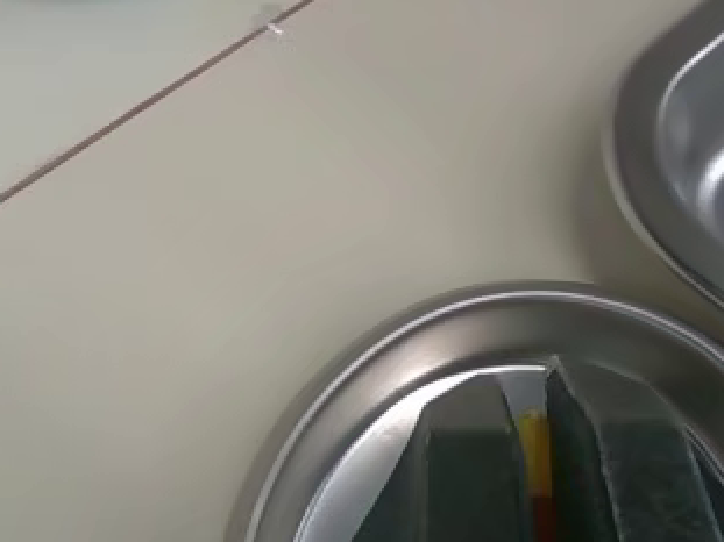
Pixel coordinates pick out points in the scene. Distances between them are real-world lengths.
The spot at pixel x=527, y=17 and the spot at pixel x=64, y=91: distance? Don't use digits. five inches
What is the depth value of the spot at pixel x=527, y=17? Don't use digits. ten inches
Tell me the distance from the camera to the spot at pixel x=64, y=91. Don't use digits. nine inches
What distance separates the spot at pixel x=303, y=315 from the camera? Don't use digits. eight inches
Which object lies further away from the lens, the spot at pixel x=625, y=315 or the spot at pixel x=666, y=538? the spot at pixel x=625, y=315
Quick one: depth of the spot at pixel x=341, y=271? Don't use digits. eight inches
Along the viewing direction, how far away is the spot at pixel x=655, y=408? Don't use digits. three inches
